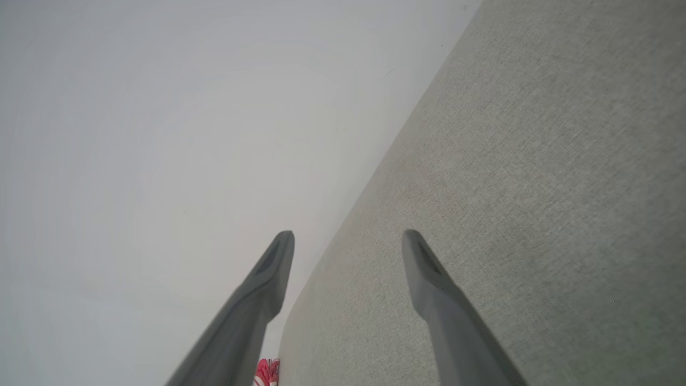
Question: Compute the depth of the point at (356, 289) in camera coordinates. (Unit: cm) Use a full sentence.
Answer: Seen from the camera, the point at (356, 289) lies at a depth of 32.5 centimeters.

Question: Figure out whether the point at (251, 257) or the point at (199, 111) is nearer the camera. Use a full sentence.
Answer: Between the point at (251, 257) and the point at (199, 111), the nearer to the camera turns out to be the point at (199, 111).

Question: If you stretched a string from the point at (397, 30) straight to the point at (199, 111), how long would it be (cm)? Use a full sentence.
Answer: A string stretched from the point at (397, 30) to the point at (199, 111) would measure 42.3 centimeters.

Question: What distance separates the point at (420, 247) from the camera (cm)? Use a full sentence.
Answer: The point at (420, 247) sits 9.3 centimeters from the camera.

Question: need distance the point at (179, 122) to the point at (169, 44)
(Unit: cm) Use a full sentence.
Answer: Going straight from the point at (179, 122) to the point at (169, 44) covers 15.2 centimeters.

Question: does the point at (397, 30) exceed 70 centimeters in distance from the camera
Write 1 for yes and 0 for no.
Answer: 0

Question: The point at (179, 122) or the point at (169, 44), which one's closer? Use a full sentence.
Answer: Weighing the point at (169, 44) against the point at (179, 122) for camera distance, the nearer is the point at (169, 44).

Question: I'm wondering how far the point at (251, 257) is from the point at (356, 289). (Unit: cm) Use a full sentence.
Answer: The estimated distance from the point at (251, 257) to the point at (356, 289) is 54.2 centimeters.

